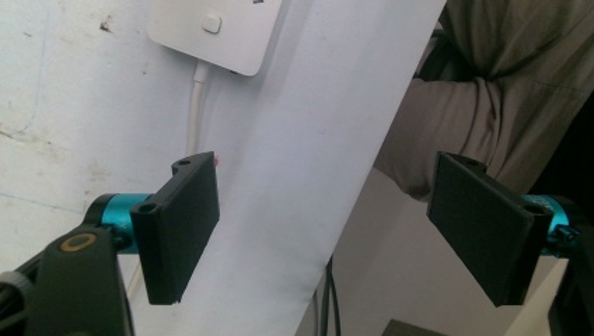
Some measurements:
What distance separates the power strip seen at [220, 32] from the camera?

22.2 cm.

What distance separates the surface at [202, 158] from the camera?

10.1 cm.

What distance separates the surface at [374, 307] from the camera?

113.2 cm.

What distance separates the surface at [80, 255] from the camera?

6.1 cm.

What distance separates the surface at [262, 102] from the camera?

26.9 cm.

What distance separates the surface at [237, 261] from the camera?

31.1 cm.

